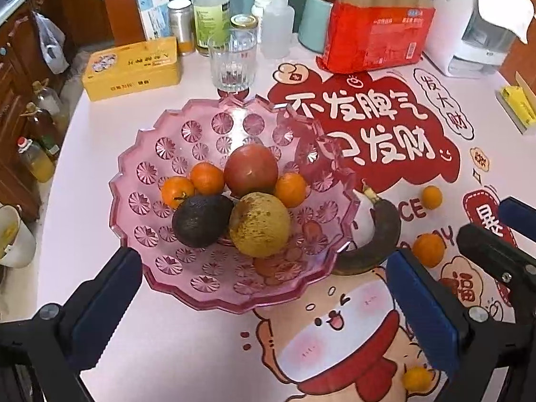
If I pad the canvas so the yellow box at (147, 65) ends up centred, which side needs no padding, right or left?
right
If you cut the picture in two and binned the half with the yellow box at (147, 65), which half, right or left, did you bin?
left
